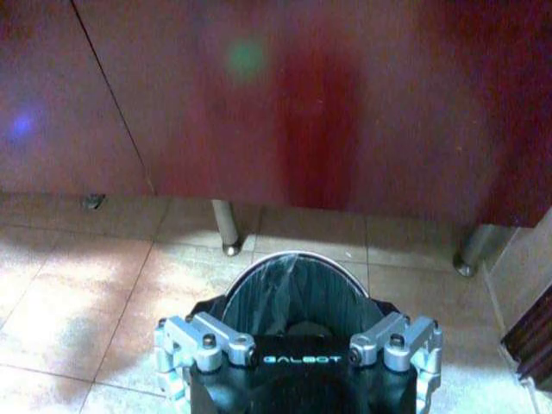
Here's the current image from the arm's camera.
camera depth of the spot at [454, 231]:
75 cm
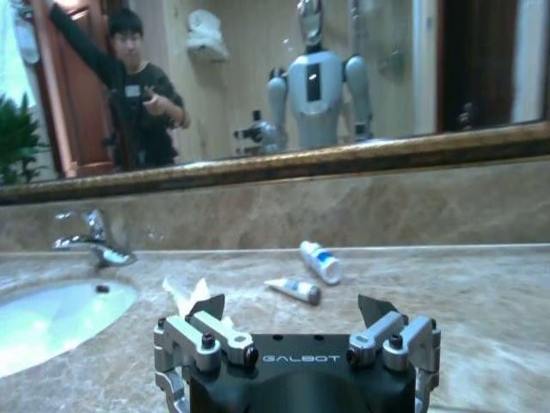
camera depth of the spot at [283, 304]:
48 cm
